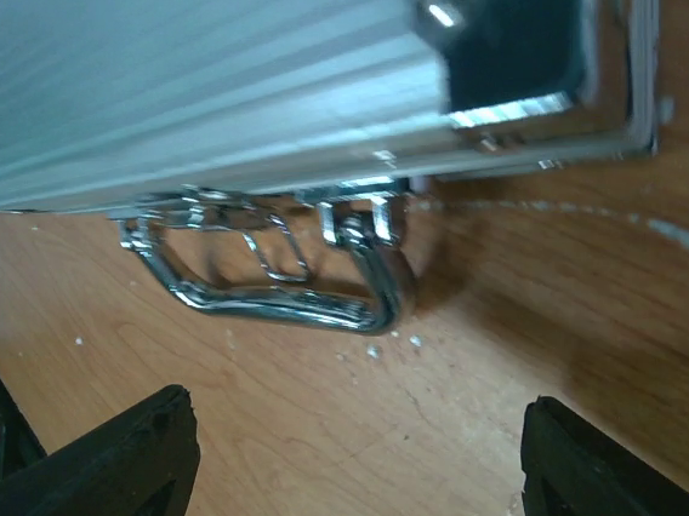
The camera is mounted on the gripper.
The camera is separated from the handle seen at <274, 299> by 5.9 inches.
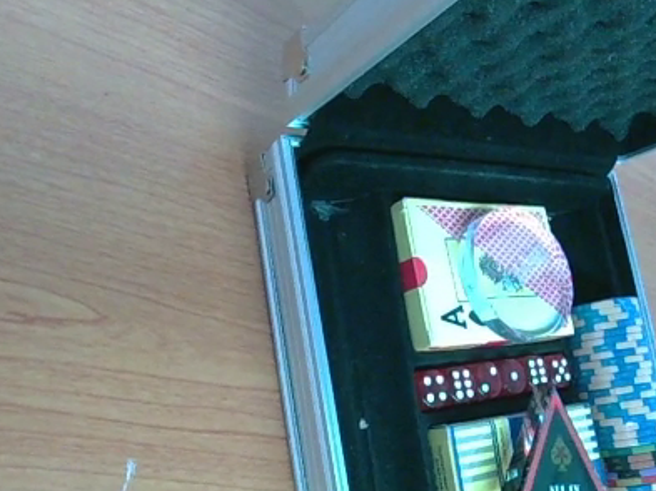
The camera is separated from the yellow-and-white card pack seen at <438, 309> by 10.7 inches.
